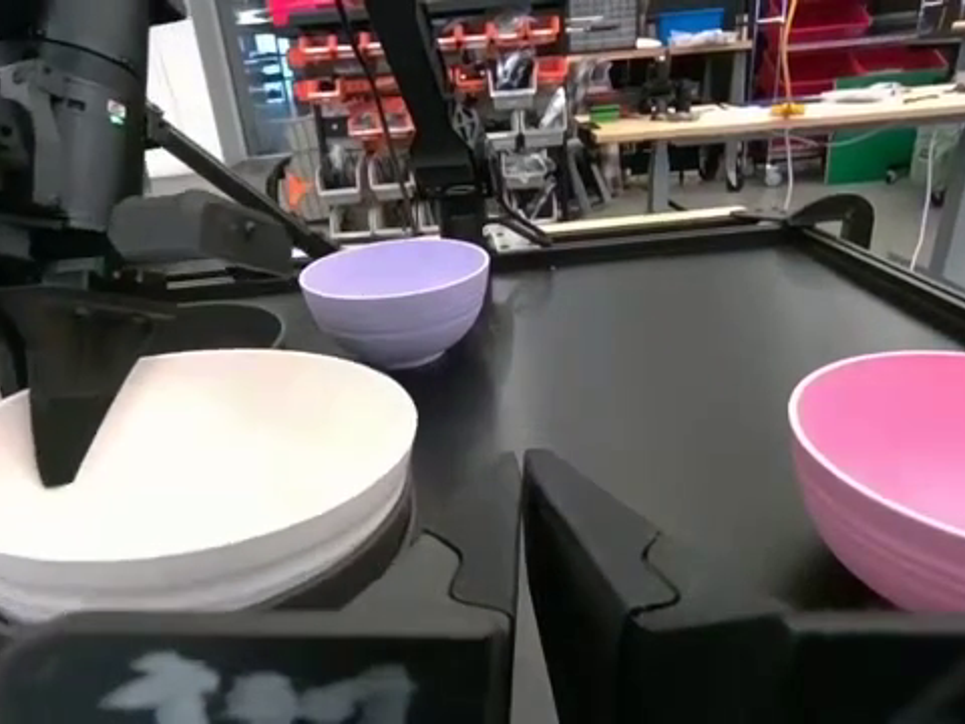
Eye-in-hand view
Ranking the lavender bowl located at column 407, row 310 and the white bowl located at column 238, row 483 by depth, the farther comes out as the lavender bowl.
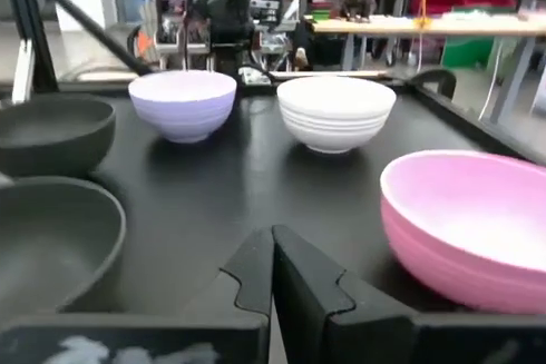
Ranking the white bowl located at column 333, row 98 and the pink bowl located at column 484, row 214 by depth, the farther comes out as the white bowl.
